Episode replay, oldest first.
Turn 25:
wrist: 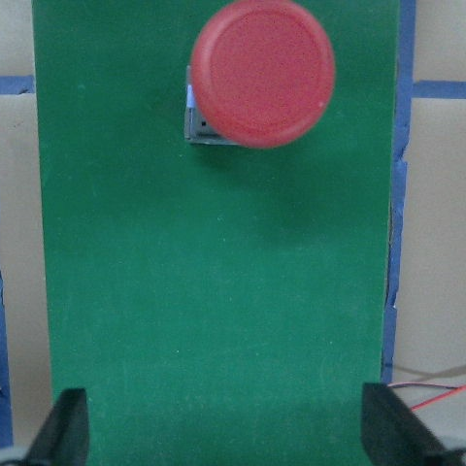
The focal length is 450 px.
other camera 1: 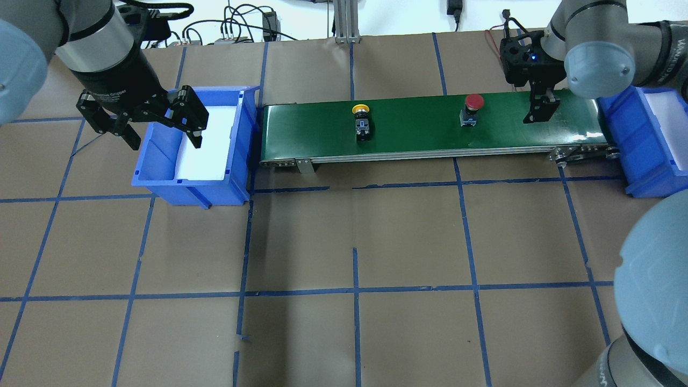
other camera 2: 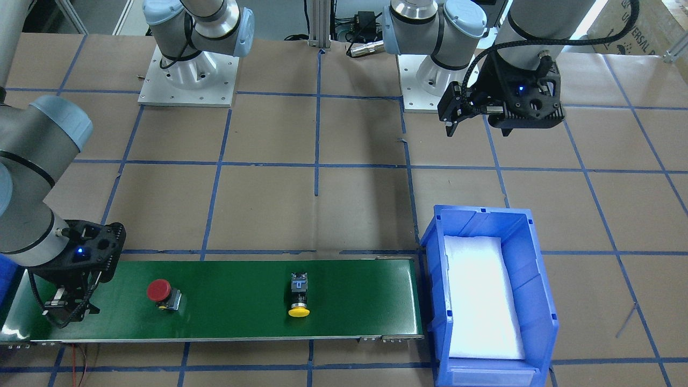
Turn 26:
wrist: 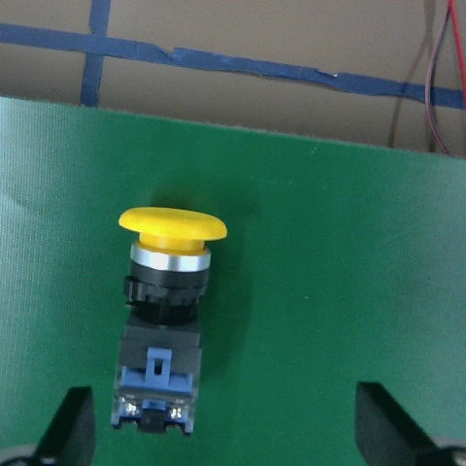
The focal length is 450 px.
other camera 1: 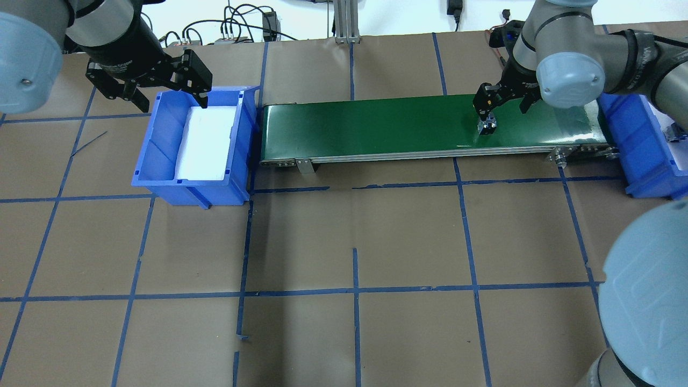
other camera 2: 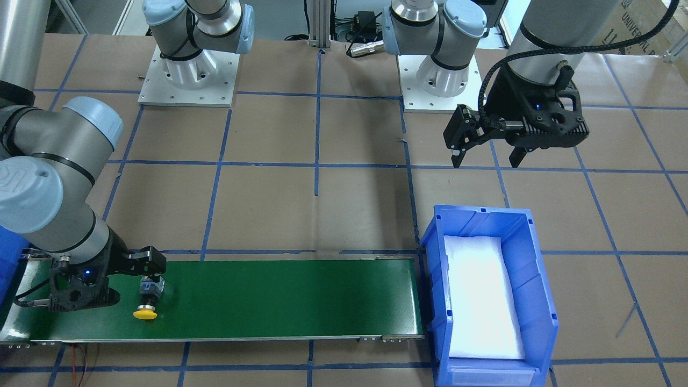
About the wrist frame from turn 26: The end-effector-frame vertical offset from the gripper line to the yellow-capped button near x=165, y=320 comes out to 26 millimeters up.
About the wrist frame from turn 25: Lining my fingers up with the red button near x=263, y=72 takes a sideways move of 10 millimeters to the right.
